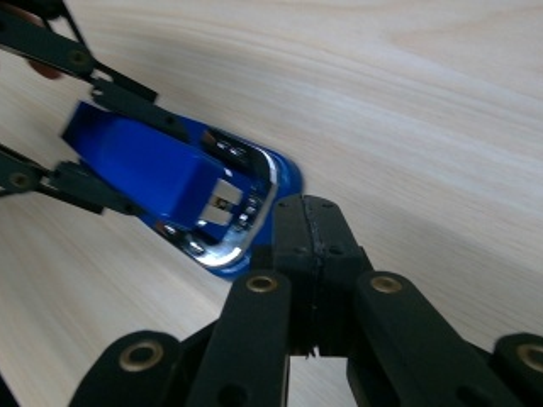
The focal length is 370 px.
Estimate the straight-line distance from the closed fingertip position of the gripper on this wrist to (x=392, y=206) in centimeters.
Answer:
4.6

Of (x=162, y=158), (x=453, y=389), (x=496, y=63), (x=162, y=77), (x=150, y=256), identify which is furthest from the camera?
(x=162, y=77)

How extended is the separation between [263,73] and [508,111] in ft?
0.357

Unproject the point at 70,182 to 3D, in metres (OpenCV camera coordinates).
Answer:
(-0.071, -0.008, 0.130)

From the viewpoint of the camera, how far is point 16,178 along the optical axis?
126mm

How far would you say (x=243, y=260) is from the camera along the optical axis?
0.148 m

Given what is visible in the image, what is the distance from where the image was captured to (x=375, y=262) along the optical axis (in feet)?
0.445

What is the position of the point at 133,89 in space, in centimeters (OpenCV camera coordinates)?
(-5.3, -4.4, 14.0)

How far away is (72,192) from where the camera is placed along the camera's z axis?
0.430 ft

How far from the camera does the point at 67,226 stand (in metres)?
0.215

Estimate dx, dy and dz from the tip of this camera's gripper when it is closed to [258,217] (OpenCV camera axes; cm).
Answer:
(-1.4, -0.1, 3.4)

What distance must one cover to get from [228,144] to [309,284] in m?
0.106

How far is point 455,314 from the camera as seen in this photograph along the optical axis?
0.120 metres

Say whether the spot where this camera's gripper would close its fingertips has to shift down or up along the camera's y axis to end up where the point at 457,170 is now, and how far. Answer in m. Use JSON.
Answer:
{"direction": "up", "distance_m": 0.018}

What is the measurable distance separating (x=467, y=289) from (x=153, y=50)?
0.709ft

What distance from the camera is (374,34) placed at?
0.541ft

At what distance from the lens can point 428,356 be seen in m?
0.044

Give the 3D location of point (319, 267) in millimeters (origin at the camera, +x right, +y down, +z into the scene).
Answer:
(8, 11, 64)

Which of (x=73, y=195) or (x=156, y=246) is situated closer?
(x=73, y=195)

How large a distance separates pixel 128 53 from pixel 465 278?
0.767 ft

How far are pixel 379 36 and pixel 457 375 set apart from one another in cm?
15.6

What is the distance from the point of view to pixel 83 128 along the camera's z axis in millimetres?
151

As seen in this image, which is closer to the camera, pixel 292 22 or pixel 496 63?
pixel 496 63

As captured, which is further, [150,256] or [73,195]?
[150,256]

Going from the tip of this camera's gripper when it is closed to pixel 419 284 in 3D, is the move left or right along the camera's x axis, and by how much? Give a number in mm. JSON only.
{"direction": "right", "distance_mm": 43}

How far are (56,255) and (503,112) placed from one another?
0.230 m

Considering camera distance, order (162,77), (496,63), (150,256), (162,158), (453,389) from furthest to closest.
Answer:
(162,77), (150,256), (496,63), (162,158), (453,389)
